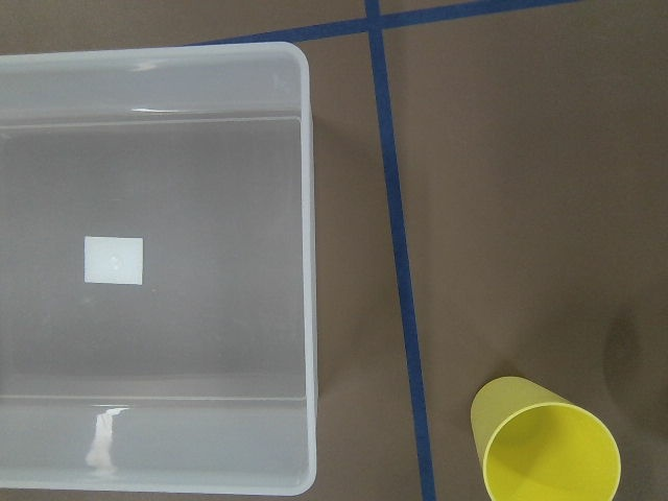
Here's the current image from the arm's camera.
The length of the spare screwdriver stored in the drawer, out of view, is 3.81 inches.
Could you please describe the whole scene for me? A translucent, open plastic bin sits on the left of a brown surface, with a small white square visible at its base. A yellow cup is at the lower right, and blue lines run across the surface between and behind the objects.
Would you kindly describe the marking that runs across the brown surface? Blue lines cross the brown surface, meeting near the top of the picture.
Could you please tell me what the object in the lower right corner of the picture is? A yellow cup
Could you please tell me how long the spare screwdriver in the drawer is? 3.81 inches
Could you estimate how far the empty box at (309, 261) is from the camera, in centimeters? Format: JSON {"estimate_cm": 26.3}
